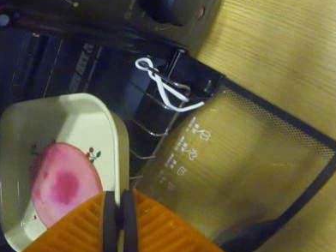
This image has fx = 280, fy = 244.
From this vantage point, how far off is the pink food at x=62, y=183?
Depth: 17.9 cm.

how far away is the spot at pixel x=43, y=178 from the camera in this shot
Roughly 18.9 cm from the viewpoint.

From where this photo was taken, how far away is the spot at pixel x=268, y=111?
Around 21.1 cm.

